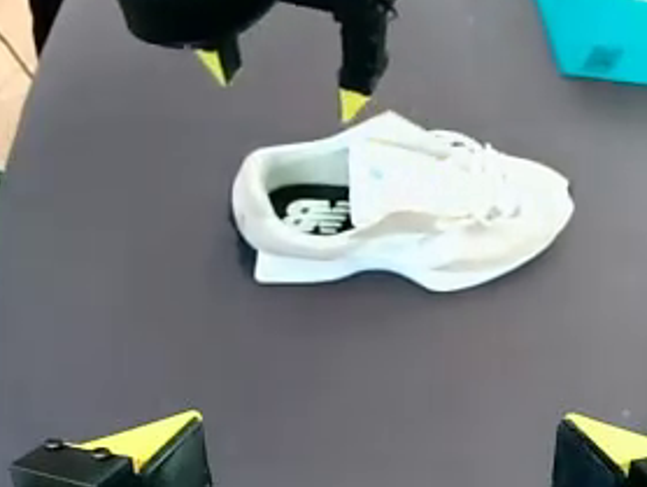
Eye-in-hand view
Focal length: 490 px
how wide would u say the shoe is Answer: I'd put it at 12.5 cm.
